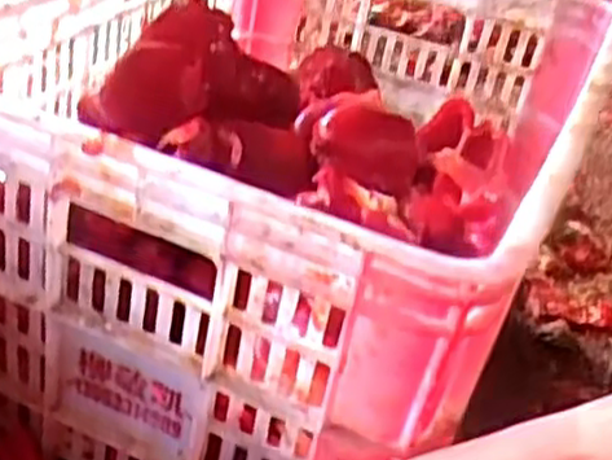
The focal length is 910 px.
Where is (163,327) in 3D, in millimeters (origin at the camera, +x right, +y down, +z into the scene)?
(-77, 52, 486)

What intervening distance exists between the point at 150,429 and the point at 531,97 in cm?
56.1

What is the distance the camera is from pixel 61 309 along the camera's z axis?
500mm

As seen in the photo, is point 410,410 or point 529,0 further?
point 529,0

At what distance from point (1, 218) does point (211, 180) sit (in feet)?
0.483

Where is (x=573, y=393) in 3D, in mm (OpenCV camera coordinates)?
(256, 158, 889)

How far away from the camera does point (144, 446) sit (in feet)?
1.719

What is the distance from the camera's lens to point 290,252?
1.383 feet

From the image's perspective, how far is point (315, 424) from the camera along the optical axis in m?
0.465

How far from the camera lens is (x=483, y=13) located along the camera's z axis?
0.926m

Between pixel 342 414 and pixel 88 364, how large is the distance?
16.1cm

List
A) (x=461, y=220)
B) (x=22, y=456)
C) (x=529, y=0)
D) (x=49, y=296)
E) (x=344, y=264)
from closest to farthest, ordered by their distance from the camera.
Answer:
1. (x=344, y=264)
2. (x=49, y=296)
3. (x=22, y=456)
4. (x=461, y=220)
5. (x=529, y=0)

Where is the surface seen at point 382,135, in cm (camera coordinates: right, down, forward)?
(5.6, -7.0, 70.8)

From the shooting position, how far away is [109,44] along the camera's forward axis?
0.703m

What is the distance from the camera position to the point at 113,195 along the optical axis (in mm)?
452

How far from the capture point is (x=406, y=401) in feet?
1.455

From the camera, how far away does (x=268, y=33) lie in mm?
1076

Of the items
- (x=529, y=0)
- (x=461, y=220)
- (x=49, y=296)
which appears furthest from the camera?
(x=529, y=0)

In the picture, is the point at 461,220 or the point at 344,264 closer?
the point at 344,264

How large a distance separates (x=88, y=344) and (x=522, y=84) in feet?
1.874

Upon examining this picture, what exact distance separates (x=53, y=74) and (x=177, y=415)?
0.270m

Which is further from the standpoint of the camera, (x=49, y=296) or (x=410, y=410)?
(x=49, y=296)

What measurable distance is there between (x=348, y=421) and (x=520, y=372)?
19.12 inches
